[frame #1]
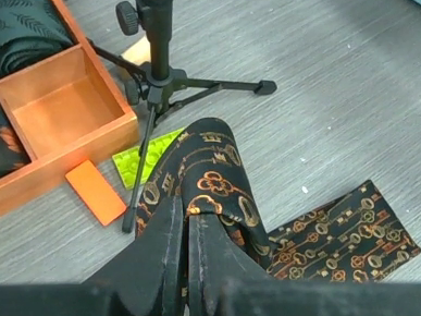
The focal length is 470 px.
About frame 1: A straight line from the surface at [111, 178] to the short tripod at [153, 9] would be 16.8 centimetres long.
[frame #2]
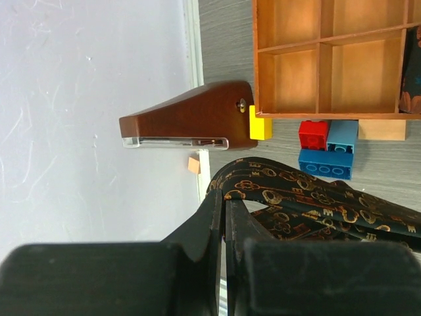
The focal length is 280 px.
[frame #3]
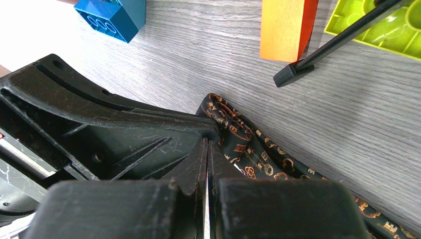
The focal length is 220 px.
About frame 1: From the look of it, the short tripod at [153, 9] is 30.0 centimetres from the camera.
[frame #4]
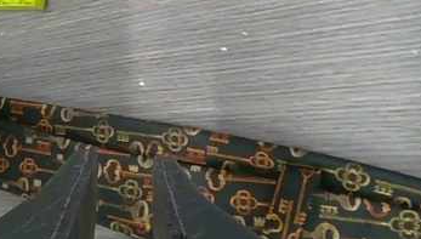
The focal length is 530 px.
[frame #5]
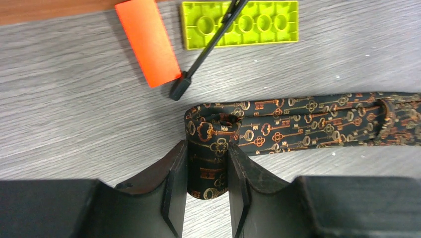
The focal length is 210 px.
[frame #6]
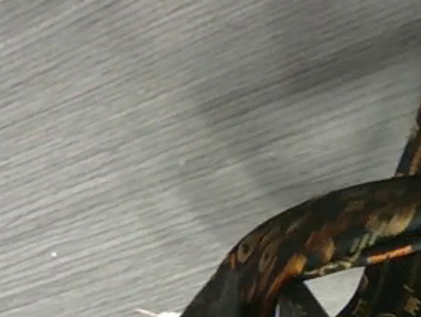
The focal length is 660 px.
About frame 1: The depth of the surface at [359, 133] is 45.7 centimetres.
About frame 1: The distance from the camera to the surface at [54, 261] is 38.0 centimetres.
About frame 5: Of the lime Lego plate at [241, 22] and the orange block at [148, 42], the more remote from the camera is the lime Lego plate.
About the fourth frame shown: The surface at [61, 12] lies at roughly 28.0 centimetres from the camera.
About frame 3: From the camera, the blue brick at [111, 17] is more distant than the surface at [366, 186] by 8.5 centimetres.
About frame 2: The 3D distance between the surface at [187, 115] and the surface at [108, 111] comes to 17.2 centimetres.
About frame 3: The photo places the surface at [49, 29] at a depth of 45.8 centimetres.
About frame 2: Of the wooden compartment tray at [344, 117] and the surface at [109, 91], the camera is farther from the surface at [109, 91].
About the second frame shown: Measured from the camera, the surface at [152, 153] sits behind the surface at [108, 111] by 7.1 centimetres.
